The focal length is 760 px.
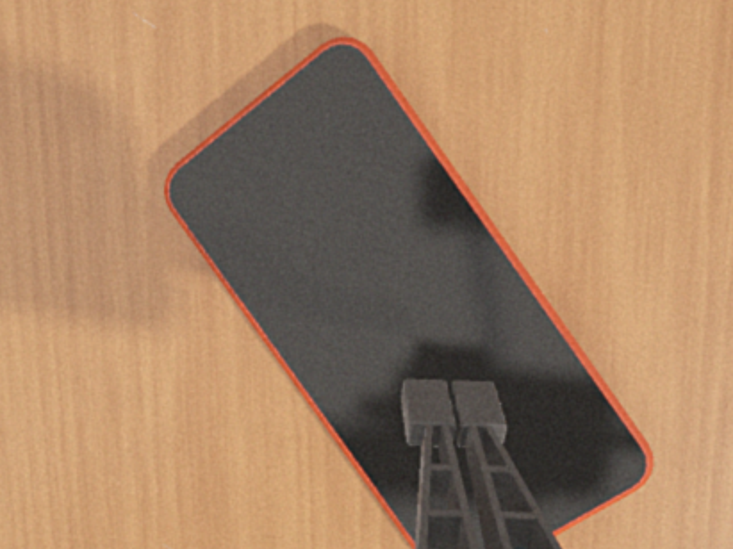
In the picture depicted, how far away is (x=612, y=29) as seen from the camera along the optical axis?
7.82 inches

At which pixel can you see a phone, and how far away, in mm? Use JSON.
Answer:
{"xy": [395, 289], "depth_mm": 203}

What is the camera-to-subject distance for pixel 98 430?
0.739 feet

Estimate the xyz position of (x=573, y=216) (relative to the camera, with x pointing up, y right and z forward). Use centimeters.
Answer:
(1.5, 5.3, 20.4)

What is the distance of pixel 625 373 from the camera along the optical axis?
0.206m

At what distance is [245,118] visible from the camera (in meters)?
0.203

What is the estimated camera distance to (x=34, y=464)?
0.751 ft

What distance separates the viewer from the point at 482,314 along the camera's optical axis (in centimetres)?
20.1

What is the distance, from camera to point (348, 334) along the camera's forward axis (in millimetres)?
205

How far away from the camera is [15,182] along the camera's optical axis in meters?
0.220

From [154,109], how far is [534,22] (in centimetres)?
10.3

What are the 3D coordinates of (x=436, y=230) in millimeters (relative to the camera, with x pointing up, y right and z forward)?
(11, 18, 200)
